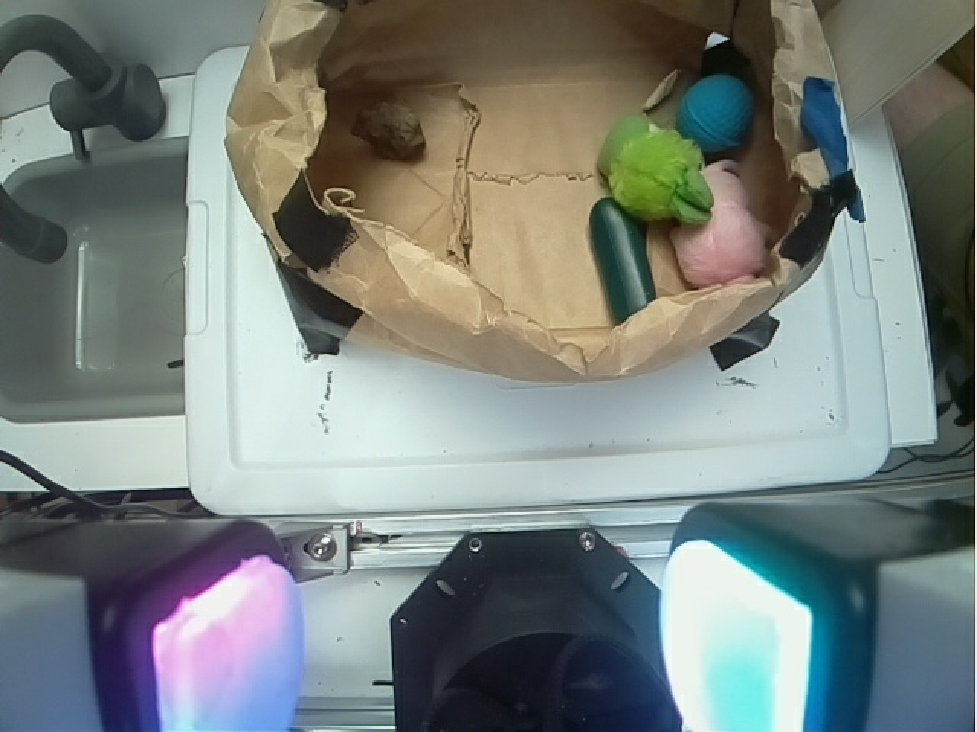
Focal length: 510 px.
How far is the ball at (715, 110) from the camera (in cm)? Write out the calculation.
Real size ~ 4.1 cm
Edges: (689, 87), (745, 136)
Size in pixels = sqrt((745 - 689)**2 + (136 - 87)**2) = 74 px
Depth = focal length * real size / size in pixels = 510 * 4.1 / 74 = 28.3 cm
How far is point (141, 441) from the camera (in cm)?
29.6
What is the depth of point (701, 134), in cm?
26.8
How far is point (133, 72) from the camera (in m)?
0.288
